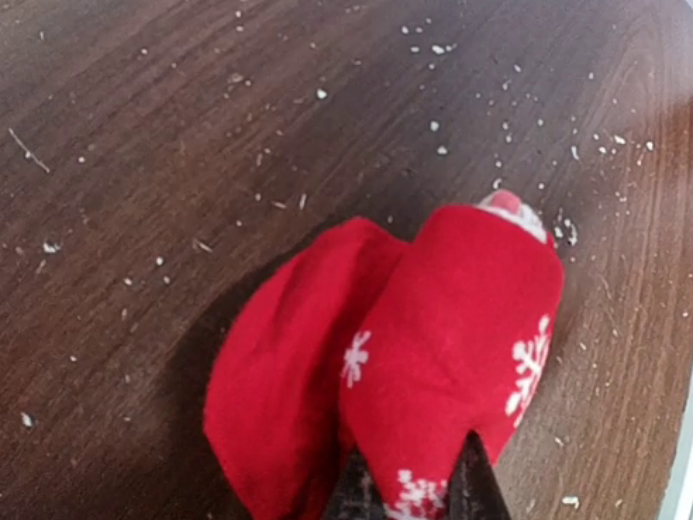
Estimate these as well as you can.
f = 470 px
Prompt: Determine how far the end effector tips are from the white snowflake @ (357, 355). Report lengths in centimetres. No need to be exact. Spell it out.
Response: three centimetres

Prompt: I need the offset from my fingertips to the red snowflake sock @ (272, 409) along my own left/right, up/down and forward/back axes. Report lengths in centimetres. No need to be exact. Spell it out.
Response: left by three centimetres, up by two centimetres, back by zero centimetres

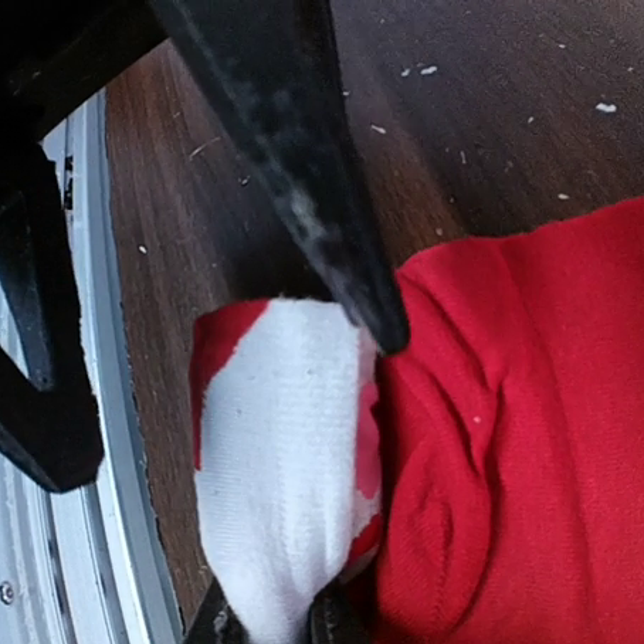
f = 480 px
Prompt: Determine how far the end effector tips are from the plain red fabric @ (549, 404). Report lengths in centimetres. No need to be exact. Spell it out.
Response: seven centimetres

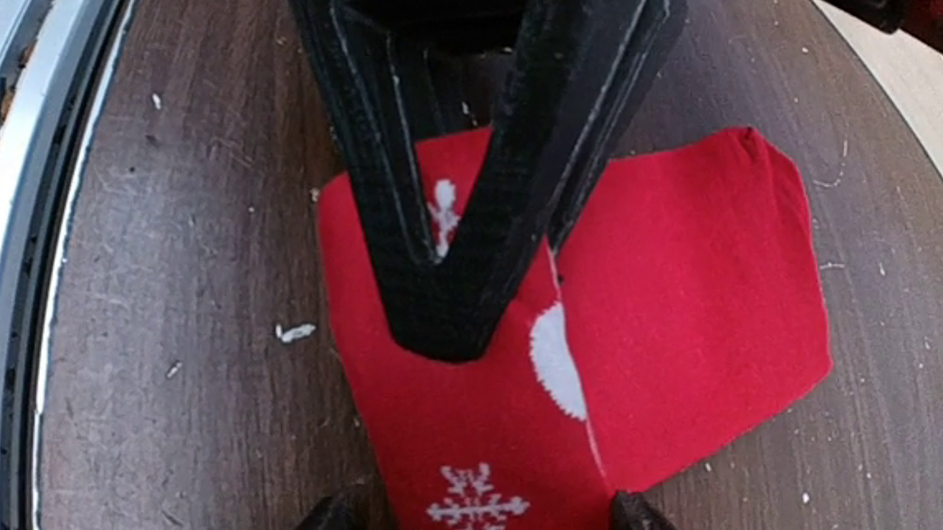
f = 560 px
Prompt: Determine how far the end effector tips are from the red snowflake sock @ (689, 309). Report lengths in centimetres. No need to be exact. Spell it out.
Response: eight centimetres

